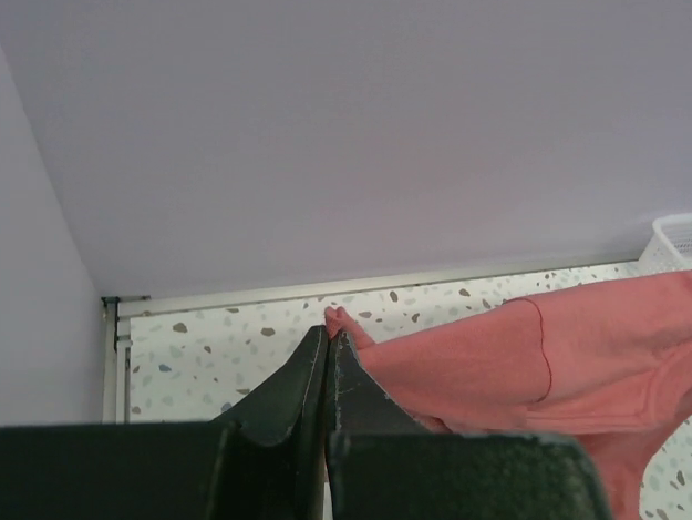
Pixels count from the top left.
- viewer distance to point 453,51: 41.3 cm
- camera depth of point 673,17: 44.8 cm
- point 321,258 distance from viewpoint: 62.7 cm
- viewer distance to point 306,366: 10.4 cm
